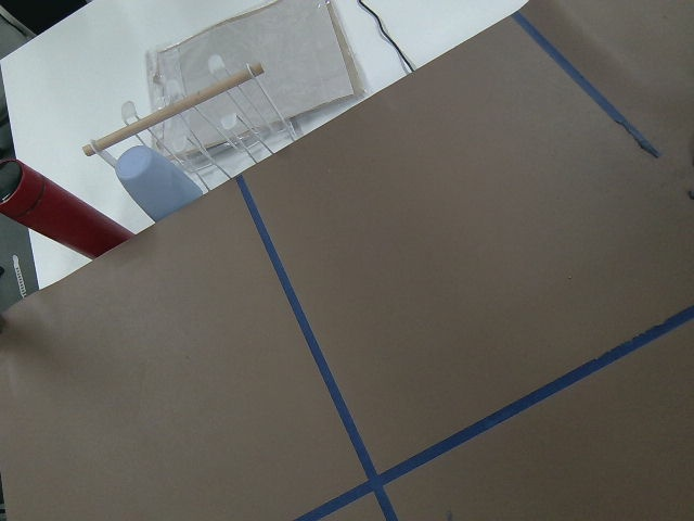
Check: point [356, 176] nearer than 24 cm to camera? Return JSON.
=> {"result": false}
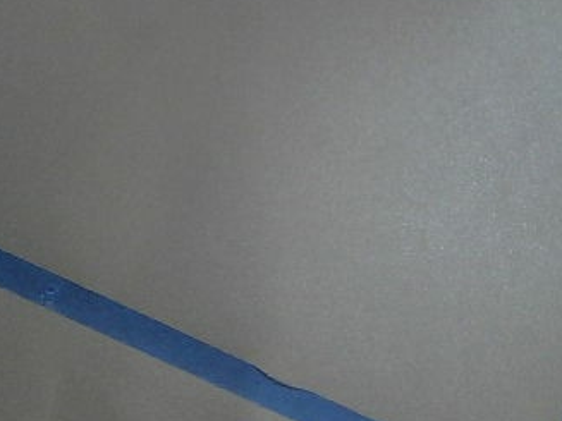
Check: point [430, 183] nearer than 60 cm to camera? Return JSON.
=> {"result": true}
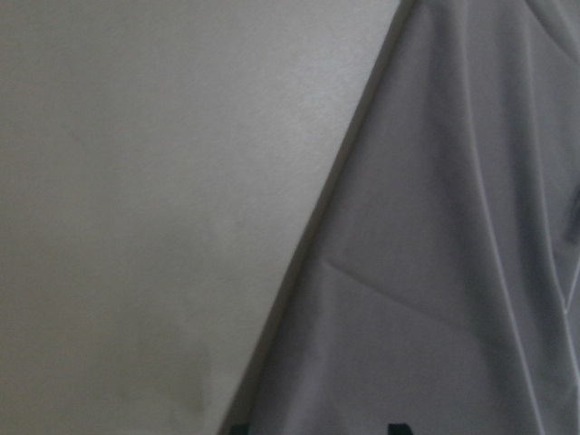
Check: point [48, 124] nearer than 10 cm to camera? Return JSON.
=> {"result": false}
